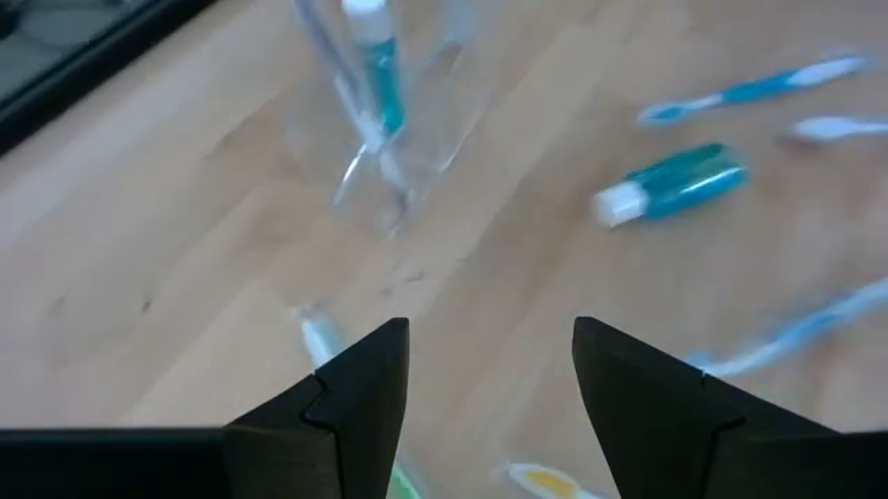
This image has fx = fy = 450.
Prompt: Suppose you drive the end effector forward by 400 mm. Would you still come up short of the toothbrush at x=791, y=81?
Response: no

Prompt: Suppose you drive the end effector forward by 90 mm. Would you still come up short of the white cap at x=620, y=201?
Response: yes

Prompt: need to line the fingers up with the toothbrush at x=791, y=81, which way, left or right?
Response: right

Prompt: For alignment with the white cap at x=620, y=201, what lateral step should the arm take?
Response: right: 89 mm

